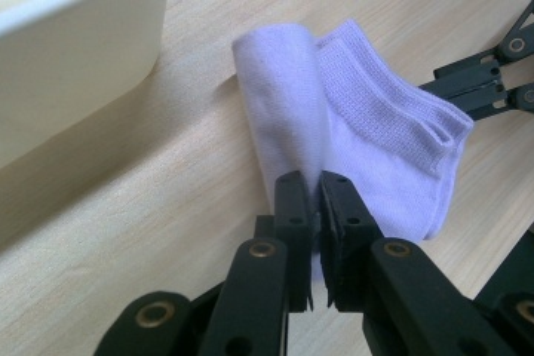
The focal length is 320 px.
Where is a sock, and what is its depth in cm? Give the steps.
Pixel: (275, 49)
Opposite edges: (269, 27), (296, 170)
Apparent size = √((296 - 269)² + (170 - 27)²) = 146 px
Real size ≈ 4.0 cm
Depth = focal length · real size / apparent size = 320 · 4.0 / 146 = 8.8 cm
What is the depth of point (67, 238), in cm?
11.5
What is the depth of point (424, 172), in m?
0.113
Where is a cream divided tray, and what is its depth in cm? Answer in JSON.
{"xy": [61, 54], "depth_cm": 6.4}
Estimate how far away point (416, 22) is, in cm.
17.5
